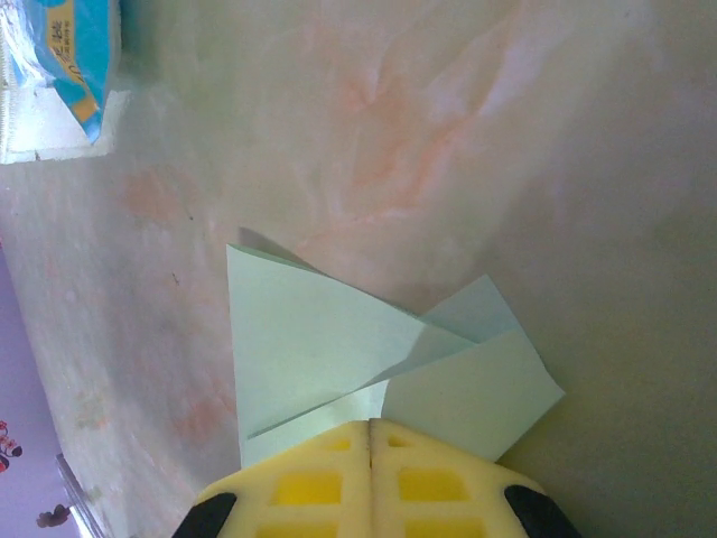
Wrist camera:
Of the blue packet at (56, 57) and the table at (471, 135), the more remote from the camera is the blue packet.
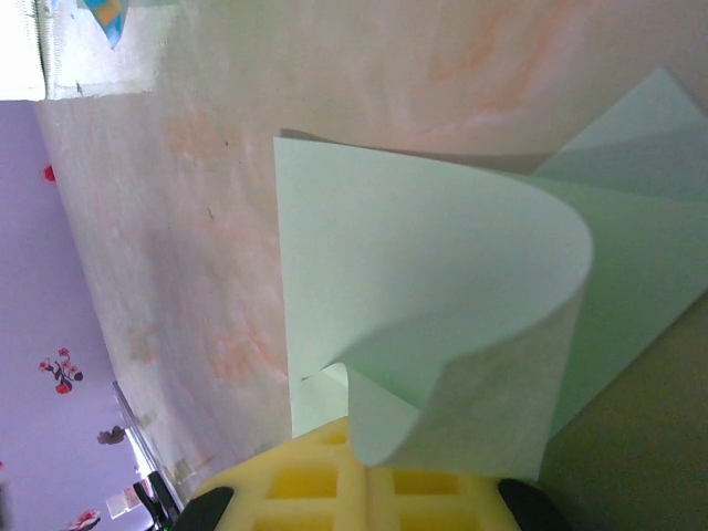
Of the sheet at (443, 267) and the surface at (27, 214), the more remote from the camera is the surface at (27, 214).
